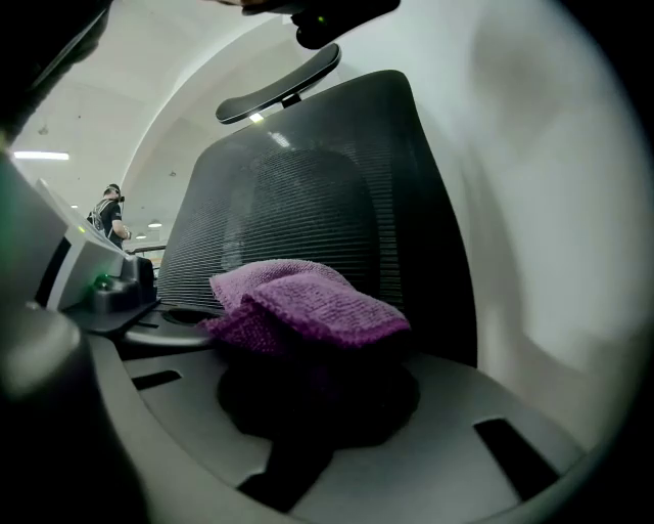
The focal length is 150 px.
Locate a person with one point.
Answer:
[107,216]

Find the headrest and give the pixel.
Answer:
(278,87)

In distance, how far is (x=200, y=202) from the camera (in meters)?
0.27

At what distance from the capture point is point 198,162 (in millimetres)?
319

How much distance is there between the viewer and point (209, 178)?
28.1 centimetres

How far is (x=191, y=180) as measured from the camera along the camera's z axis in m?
0.30
